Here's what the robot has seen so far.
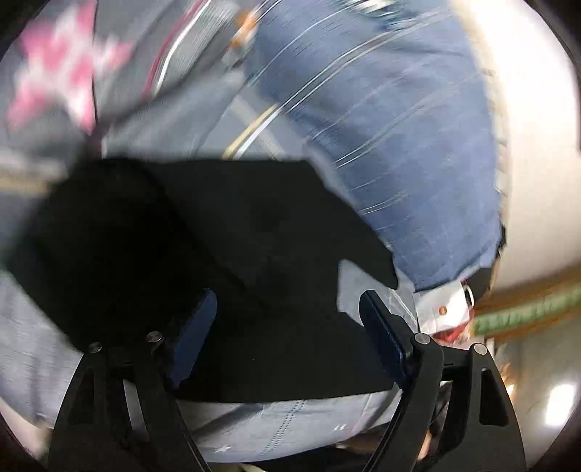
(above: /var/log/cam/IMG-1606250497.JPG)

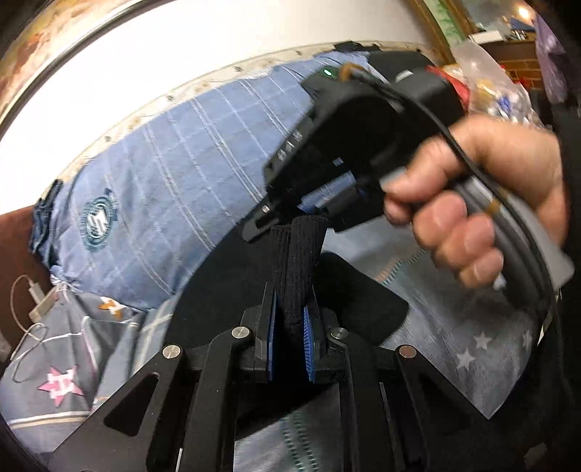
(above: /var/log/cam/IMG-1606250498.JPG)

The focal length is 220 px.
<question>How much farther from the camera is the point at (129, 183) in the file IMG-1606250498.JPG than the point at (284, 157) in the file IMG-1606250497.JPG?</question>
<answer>138 mm</answer>
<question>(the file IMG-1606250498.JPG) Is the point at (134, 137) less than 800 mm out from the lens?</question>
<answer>yes</answer>
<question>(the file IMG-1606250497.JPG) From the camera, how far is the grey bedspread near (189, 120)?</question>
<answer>~162 mm</answer>
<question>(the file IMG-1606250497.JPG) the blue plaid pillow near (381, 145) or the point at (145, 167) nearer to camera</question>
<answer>the point at (145, 167)</answer>
